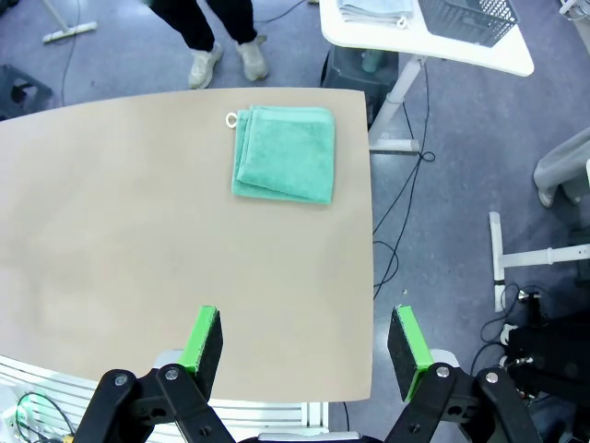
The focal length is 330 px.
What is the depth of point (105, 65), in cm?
161.3
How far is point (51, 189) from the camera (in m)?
0.592
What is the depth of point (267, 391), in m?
0.549
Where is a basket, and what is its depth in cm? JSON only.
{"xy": [480, 22], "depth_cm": 59.8}
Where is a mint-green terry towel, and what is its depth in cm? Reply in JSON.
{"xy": [283, 161], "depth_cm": 58.2}
